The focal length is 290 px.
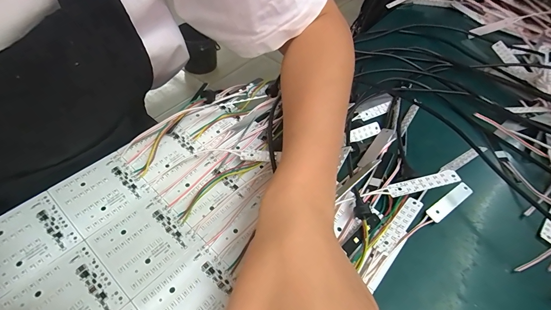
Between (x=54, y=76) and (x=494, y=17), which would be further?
(x=494, y=17)

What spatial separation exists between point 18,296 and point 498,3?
2.192ft

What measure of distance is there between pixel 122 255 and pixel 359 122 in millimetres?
232

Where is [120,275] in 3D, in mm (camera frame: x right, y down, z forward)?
(-103, 80, 195)

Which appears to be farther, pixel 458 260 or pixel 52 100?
pixel 458 260

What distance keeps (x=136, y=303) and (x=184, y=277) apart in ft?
0.105

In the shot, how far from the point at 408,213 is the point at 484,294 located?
73 mm

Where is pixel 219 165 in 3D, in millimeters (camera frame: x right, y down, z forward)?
(-49, 9, 257)

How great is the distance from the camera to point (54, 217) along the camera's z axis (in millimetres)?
214

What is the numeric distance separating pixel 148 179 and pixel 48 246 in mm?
78

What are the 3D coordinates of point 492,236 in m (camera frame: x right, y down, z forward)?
(0.180, 0.068, 0.243)

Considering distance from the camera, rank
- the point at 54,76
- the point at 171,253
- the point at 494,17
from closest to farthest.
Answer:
the point at 54,76 < the point at 171,253 < the point at 494,17

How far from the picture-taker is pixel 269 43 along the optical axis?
10.42 inches

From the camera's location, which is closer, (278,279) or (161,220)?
(278,279)

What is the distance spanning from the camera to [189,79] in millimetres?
1457

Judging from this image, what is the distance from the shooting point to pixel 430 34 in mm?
437

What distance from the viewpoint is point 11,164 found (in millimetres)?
189

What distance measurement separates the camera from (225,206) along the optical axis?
234mm

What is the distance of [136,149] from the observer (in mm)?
259

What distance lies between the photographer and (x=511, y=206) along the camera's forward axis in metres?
0.261

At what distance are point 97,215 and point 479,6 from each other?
0.596 meters

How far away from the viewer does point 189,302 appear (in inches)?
7.49

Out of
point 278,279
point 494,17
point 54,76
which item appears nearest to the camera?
point 278,279
